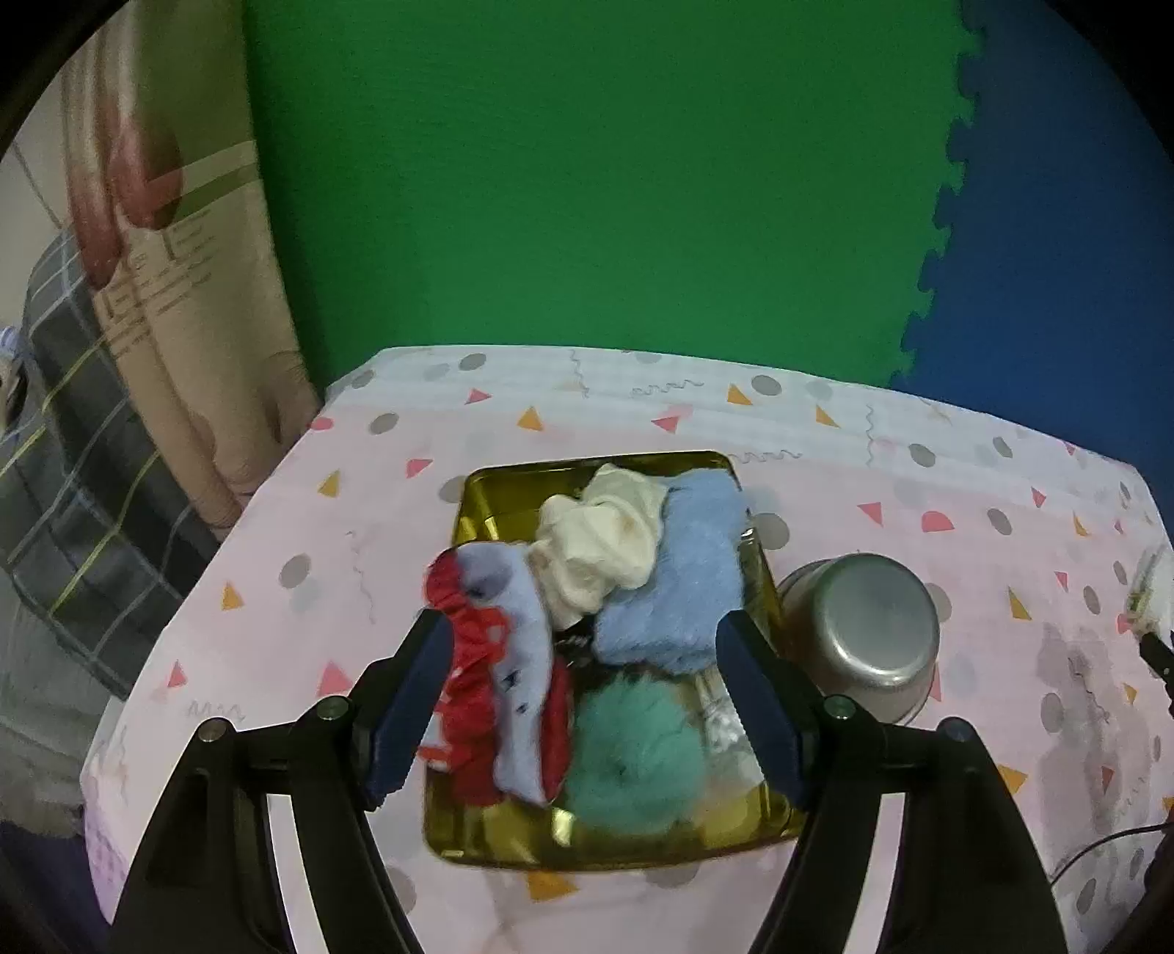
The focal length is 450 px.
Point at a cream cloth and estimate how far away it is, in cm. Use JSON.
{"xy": [599, 540], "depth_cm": 18.3}
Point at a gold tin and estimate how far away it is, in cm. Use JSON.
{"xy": [490, 852], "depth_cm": 17.3}
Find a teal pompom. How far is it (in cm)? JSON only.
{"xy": [635, 756], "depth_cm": 15.6}
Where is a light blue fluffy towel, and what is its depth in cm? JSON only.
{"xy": [675, 580], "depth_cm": 18.1}
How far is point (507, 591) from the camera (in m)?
0.183
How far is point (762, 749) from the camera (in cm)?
7.9
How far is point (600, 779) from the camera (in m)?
0.166
